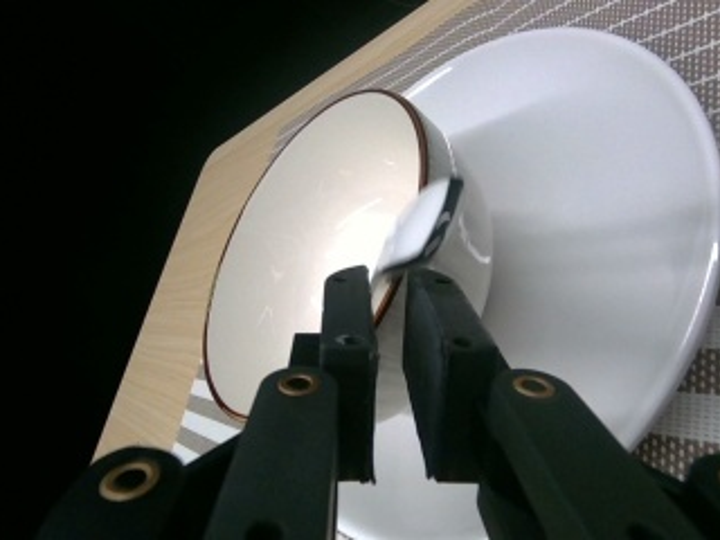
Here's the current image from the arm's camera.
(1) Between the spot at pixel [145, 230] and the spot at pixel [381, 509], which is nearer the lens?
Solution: The spot at pixel [381, 509].
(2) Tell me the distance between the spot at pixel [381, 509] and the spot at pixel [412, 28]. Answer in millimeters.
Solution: 274 mm.
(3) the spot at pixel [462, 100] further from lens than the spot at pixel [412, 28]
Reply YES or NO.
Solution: NO.
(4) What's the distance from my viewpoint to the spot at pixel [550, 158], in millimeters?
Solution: 179 mm.
